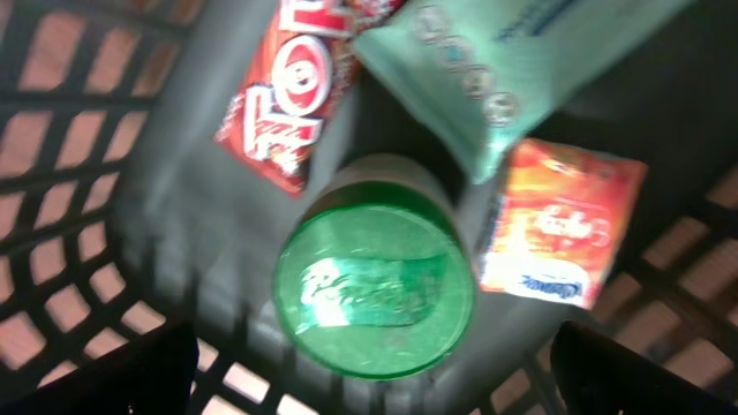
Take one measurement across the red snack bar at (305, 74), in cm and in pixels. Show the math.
Actual span ≈ 4.0 cm
Opposite edges: (258, 49), (342, 94)
Apparent span = √((342 - 258)² + (94 - 49)²) = 95 px
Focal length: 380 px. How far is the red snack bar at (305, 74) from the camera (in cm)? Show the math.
Depth = focal length × actual span / apparent span = 380 × 4.0 / 95 = 16.0 cm
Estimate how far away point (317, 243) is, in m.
0.12
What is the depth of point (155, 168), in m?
0.20
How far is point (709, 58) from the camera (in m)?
0.16
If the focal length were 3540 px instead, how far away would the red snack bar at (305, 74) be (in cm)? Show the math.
Depth = focal length × actual span / apparent span = 3540 × 4.0 / 95 = 149.1 cm
